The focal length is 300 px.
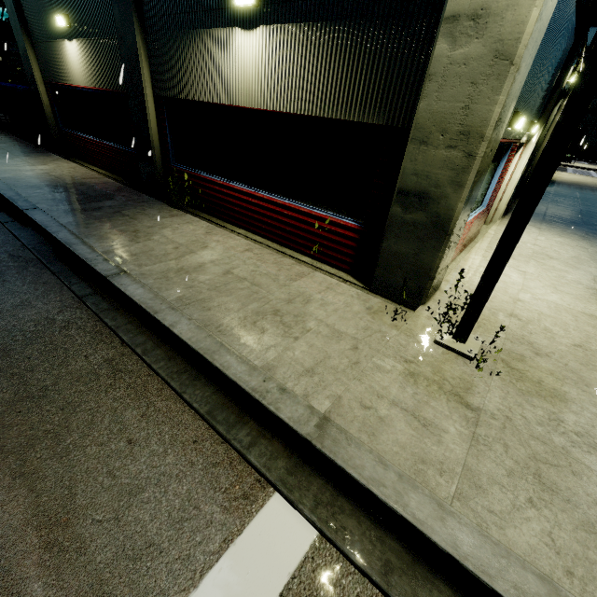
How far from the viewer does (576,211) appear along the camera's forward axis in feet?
43.6

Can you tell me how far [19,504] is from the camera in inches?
91.4

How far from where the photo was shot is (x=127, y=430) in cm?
291

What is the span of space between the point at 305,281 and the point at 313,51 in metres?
3.68

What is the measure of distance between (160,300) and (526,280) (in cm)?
710

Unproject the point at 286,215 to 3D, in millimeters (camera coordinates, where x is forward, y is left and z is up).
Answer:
(6355, 248, 1778)

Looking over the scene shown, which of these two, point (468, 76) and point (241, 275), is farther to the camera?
point (241, 275)

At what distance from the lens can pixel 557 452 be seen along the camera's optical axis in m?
2.89

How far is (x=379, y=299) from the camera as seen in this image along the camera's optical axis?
499 cm

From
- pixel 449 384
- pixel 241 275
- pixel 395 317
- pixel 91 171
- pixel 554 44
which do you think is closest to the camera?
pixel 449 384

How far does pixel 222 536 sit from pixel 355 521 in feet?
3.43

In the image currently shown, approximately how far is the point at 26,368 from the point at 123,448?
5.62 feet

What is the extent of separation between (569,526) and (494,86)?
4378 millimetres

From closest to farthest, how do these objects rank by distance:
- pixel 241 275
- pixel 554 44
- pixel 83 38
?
pixel 241 275, pixel 554 44, pixel 83 38

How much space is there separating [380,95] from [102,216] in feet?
20.8

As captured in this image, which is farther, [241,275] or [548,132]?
[548,132]

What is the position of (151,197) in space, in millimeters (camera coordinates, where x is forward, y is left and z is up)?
(9031, 4445, 3062)

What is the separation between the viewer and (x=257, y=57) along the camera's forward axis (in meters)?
5.44

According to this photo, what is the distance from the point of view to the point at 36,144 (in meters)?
14.4

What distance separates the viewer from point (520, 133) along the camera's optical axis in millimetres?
7305

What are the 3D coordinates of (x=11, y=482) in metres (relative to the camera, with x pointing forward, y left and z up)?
(2.44, 2.34, -1.50)

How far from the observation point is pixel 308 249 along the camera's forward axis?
6.33 metres

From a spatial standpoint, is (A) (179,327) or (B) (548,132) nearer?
(A) (179,327)
